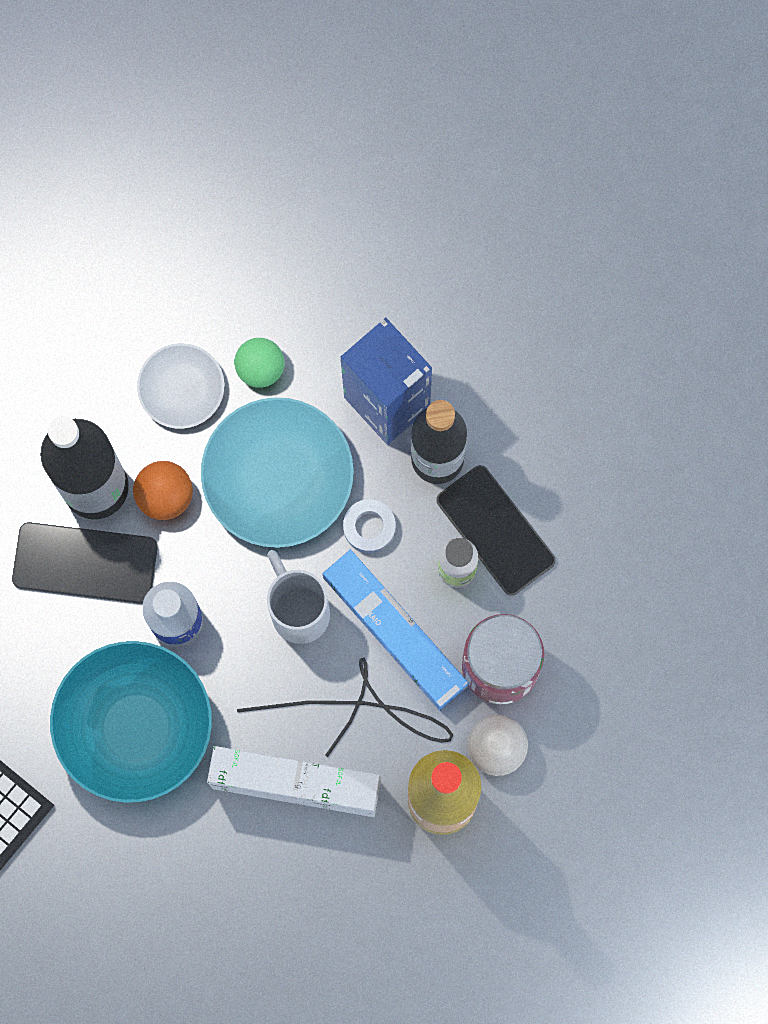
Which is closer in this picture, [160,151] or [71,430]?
[71,430]

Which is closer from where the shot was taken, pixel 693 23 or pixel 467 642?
pixel 467 642

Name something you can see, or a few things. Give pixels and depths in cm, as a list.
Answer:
- phone (84, 562): 305.2 cm
- ball (259, 362): 304.4 cm

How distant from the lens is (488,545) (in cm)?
305.3

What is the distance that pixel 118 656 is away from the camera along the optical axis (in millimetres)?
3002

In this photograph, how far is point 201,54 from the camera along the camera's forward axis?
316.8 centimetres

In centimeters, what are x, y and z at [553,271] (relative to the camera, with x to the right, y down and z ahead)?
(19.4, -27.5, 311.9)

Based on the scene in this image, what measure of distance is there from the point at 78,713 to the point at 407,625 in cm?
37.6

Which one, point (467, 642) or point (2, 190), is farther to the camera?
point (2, 190)

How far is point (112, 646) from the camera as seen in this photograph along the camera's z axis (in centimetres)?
297.7

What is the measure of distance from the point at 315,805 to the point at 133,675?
250 mm

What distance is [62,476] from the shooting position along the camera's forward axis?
9.423ft

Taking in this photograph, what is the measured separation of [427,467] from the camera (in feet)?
9.82

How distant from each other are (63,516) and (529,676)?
56.8cm

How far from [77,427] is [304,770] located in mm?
450

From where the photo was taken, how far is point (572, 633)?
3.04 m

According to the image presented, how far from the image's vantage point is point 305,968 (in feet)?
9.77

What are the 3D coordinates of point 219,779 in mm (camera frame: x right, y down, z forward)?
(-176, 287, 2921)
